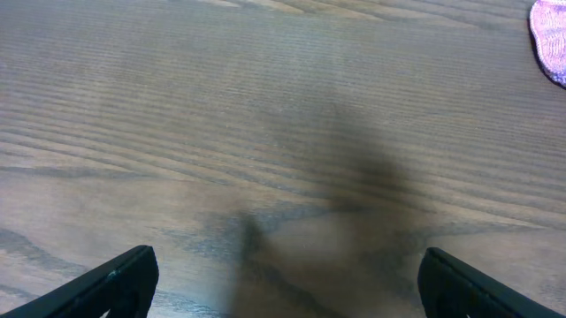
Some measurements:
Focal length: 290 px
Work out how far left or right the purple cloth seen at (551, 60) is from the claw. (in millimetres) A rough figure will do. Reply in plain English.
It's 219 mm to the right.
In this wrist-cam shot, should you move up or down to point straight at the purple cloth? Reply in plain English.
Up, in its own frame.
With 300 mm more along my pointing direction, would I still be short of the purple cloth? Reply YES or NO.
NO
